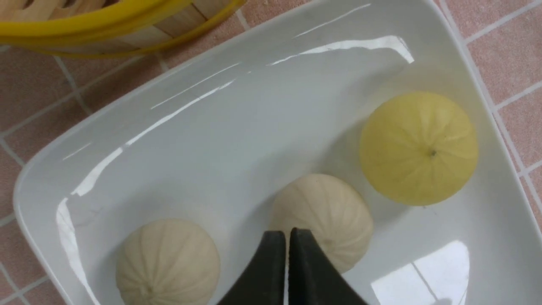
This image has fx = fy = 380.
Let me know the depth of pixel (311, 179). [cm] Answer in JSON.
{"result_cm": 18.6}

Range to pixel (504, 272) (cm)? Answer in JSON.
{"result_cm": 21.1}

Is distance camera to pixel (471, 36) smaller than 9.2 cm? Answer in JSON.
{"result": false}

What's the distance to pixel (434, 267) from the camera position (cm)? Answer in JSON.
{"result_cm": 21.4}

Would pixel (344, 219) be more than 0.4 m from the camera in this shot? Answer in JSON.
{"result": false}

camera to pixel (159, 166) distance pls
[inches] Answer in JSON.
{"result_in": 8.1}

